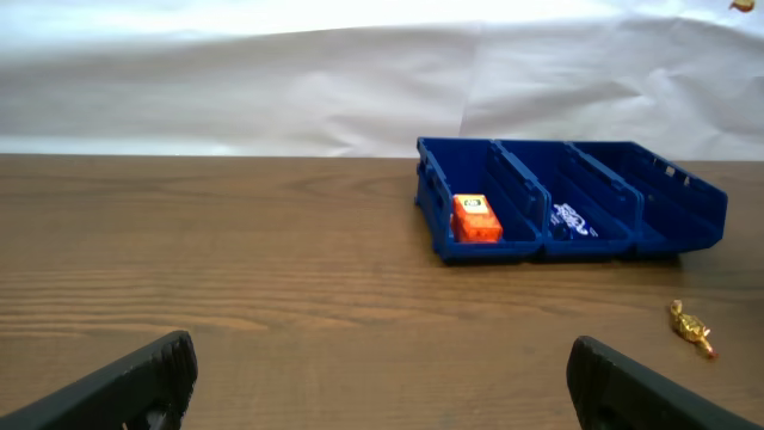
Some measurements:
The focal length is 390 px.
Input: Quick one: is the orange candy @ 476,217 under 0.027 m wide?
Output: nope
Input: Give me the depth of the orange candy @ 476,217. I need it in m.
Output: about 0.398 m
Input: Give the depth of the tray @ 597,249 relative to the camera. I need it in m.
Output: about 0.398 m
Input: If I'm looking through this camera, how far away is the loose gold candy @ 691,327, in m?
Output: about 0.329 m
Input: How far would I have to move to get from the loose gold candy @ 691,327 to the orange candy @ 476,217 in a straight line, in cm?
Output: about 20.4 cm
